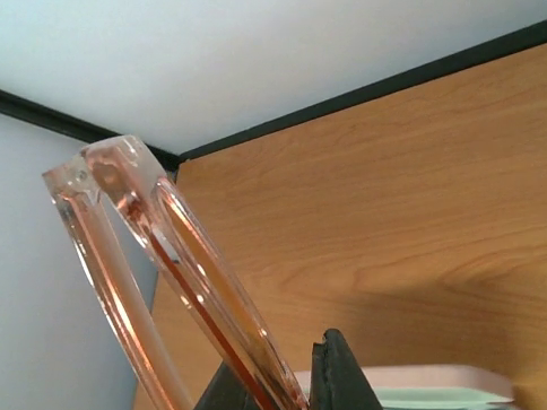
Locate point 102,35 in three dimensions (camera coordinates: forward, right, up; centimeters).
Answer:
(48.7, -19.0, 18.8)

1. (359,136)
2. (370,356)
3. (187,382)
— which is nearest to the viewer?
(370,356)

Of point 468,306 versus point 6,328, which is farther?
point 6,328

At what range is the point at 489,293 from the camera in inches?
13.42

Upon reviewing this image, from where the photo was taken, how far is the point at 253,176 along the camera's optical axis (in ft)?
2.028

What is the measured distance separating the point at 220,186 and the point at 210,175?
0.043m

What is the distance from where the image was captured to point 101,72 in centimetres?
57.3

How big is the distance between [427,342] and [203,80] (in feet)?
1.298

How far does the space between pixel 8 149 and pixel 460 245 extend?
0.672 meters

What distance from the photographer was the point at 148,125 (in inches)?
28.73

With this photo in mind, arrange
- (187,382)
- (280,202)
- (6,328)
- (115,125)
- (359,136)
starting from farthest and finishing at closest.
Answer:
(115,125) → (6,328) → (187,382) → (280,202) → (359,136)

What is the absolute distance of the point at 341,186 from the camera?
1.600ft

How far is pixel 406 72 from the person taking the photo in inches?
18.68

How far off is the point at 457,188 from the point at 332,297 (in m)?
0.166

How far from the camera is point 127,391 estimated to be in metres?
0.775

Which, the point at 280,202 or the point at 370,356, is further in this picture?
the point at 280,202

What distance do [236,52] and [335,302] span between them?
11.36 inches

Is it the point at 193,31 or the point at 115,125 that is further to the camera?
the point at 115,125

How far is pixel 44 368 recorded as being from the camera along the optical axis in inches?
27.44

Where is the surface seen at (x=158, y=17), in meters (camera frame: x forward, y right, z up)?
(0.443, -0.116, 0.190)

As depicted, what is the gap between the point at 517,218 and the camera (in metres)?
0.340

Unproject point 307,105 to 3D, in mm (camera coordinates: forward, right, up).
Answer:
(582, 46, 132)

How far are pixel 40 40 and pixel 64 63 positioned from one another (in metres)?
0.051
